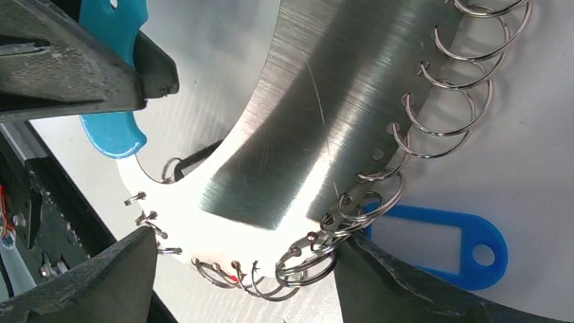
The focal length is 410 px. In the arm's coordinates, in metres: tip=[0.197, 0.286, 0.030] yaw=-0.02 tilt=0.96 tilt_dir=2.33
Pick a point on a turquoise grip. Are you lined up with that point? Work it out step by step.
Turquoise grip: pixel (113, 20)
Going straight down, the gripper lands at: (260, 227)
Gap right in the picture ≈ -0.036 m
Gap up in the picture ≈ 0.074 m
Picture right, in the arm's axes = (cos(yaw), sin(yaw)) = (cos(-0.02), sin(-0.02)) = (1.000, -0.020)
Picture up, in the arm's axes = (-sin(yaw), cos(yaw)) = (0.020, 1.000)
Move = gap right × picture right + gap up × picture up = -0.036 × (1.000, -0.020) + 0.074 × (0.020, 1.000) = (-0.035, 0.075) m
New position = tip + move = (0.197, 0.286) + (-0.035, 0.075) = (0.162, 0.361) m
Distance to move = √((-0.035)² + 0.075²) = 0.083 m
Lined up (within 0.02 m)? 0.083 ≥ 0.02, so no
